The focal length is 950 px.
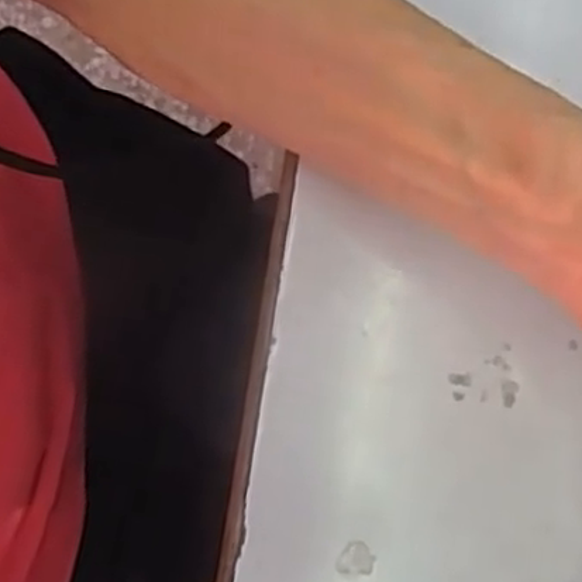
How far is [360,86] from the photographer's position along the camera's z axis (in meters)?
0.257

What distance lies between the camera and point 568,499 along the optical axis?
281 millimetres

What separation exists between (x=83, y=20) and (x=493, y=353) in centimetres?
17.2

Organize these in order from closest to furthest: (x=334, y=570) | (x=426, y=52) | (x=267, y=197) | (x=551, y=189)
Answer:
(x=551, y=189) < (x=426, y=52) < (x=334, y=570) < (x=267, y=197)

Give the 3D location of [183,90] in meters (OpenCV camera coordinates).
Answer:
(-0.034, -0.063, 0.299)

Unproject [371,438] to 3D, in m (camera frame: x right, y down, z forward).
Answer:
(0.024, 0.045, 0.289)

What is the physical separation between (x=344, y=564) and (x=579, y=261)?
116 millimetres

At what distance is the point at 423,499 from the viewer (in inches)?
11.18

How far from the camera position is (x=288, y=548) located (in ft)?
0.924

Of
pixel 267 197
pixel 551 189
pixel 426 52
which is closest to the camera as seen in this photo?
pixel 551 189

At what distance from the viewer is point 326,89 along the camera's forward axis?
26.4cm

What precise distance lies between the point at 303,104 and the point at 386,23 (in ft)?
0.112

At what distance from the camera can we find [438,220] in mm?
258

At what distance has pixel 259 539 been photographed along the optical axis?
28.2cm

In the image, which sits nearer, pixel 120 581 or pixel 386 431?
pixel 386 431

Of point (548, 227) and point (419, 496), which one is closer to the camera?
point (548, 227)

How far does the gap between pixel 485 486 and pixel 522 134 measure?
0.364ft

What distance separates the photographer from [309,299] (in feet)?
0.970

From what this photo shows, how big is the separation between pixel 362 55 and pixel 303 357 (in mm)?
94

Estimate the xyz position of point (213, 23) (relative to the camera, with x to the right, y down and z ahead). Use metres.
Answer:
(-0.023, -0.078, 0.275)

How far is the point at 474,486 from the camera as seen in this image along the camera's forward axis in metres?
0.284

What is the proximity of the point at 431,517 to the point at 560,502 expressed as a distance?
38mm

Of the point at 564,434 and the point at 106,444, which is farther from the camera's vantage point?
the point at 106,444
